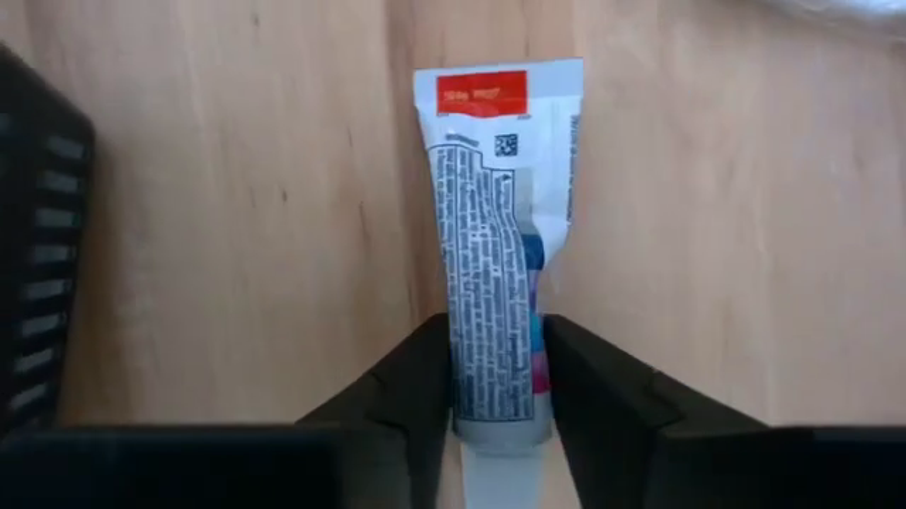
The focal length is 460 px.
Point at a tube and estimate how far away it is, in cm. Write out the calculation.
Pixel: (499, 110)
Edge pixels: (499, 65), (499, 450)
Size in the image = 450 - 65 = 385 px
Real size ≈ 7.7 cm
Distance from the camera = focal length * real size / size in the image = 460 * 7.7 / 385 = 9.2 cm
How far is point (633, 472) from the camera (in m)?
0.063
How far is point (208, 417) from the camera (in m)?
0.107
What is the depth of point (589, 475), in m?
0.079
